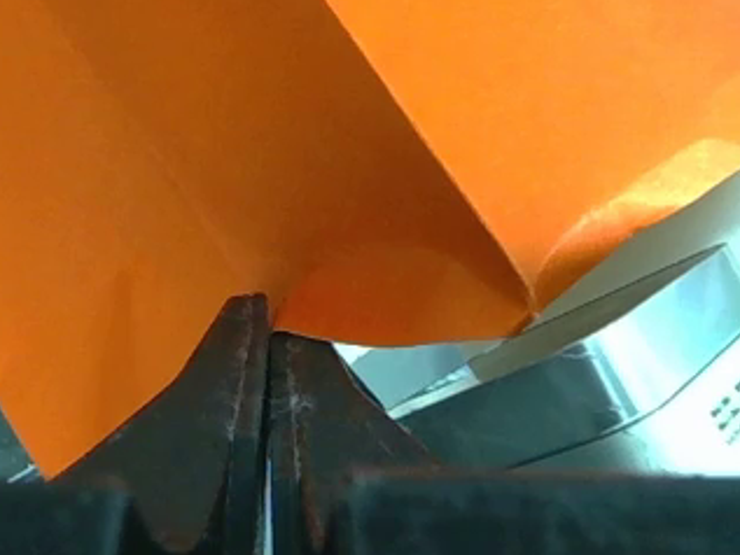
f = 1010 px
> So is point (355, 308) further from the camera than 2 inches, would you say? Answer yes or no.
yes
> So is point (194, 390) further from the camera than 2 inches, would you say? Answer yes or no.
yes
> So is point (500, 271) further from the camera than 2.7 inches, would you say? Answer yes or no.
yes
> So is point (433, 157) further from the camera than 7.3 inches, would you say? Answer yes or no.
no
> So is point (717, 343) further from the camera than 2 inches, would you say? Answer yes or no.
yes
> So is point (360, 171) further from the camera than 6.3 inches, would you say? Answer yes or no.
no
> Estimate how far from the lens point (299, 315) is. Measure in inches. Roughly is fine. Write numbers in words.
five inches
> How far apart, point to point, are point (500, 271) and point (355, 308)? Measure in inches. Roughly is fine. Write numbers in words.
one inch
